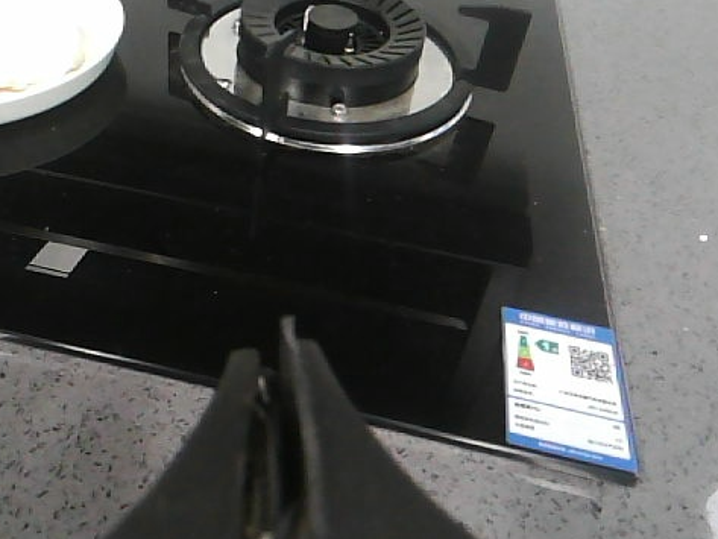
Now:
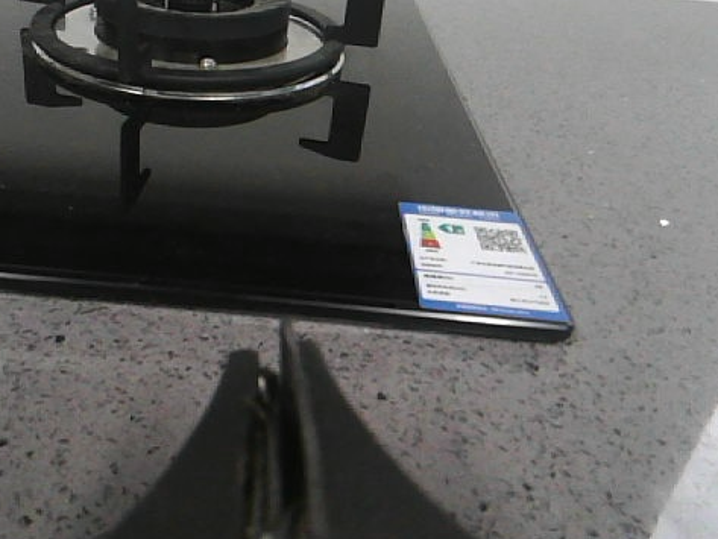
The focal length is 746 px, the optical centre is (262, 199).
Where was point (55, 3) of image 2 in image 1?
[202, 15]
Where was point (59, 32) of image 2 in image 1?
[205, 56]
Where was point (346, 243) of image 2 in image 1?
[449, 354]
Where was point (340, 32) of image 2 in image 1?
[471, 75]
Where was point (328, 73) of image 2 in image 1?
[452, 120]
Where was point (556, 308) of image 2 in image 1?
[628, 456]
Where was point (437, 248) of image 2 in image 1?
[531, 370]
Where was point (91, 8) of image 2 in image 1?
[235, 19]
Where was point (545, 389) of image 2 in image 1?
[603, 534]
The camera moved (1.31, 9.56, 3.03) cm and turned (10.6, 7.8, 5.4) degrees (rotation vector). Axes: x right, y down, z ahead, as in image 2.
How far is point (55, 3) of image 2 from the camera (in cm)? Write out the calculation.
Match in image 1: (202, 15)
Lens distortion: small
With the camera's turn undone = (202, 15) rotated by (-10.6, -7.8, -5.4) degrees = (90, 165)
Parallax in y = 165 - 3 = 162 px
Pixels from centre = 165 - 199 = -34 px
Depth = (focal length * move down - pixels from centre * move ahead) / parallax = (746 * 9.56 - (-34) * 3.03) / 162 = (7131.76 - (-103.02)) / 162 = 7234.78 / 162 = 44.7 cm
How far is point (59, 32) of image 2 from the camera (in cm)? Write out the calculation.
Match in image 1: (205, 56)
Lens distortion: small
With the camera's turn undone = (205, 56) rotated by (-10.6, -7.8, -5.4) degrees = (96, 205)
Parallax in y = 205 - 32 = 173 px
Pixels from centre = 205 - 199 = 6 px
Depth = (focal length * move down - pixels from centre * move ahead) / parallax = (746 * 9.56 - 6 * 3.03) / 173 = (7131.76 - 18.18) / 173 = 7113.58 / 173 = 41.1 cm
